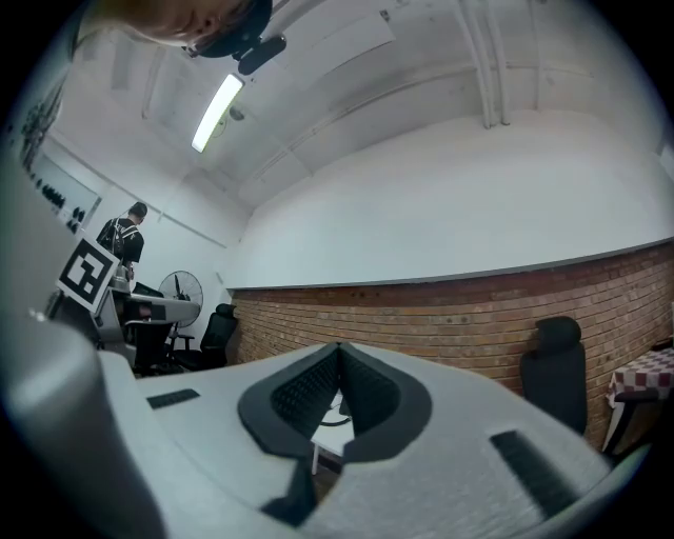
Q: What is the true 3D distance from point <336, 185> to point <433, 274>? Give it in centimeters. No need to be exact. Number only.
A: 137
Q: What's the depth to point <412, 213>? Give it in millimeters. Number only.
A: 1003
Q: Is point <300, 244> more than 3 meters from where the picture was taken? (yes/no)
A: No
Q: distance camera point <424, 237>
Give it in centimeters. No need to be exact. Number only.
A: 89
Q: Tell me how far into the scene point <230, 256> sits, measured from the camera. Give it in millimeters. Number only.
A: 2588
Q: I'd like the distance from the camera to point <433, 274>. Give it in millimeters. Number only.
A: 789
